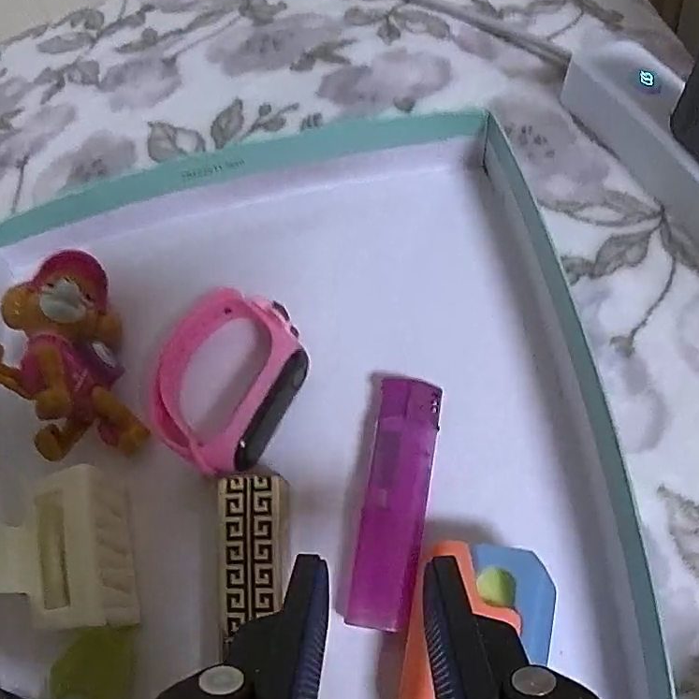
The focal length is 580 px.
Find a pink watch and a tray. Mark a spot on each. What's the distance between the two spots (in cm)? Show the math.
Pink watch: at (230, 452), depth: about 17.3 cm
Tray: at (407, 253), depth: about 21.6 cm
Gap across the image: about 9.4 cm
Depth gap = 21.6 - 17.3 = 4.3 cm
Distance = sqrt(gap across the image^2 + depth gap^2) = sqrt(9.4^2 + 4.3^2) = 10.3 cm
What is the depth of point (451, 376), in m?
0.198
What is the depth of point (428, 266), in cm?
21.3
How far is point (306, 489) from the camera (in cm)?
18.8
